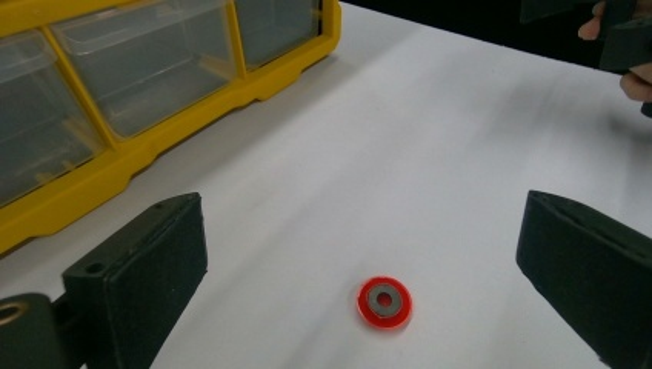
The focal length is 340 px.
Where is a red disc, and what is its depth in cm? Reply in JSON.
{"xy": [383, 295], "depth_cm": 17.9}
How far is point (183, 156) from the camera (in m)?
0.259
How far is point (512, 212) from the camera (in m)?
0.227
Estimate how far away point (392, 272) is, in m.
0.194
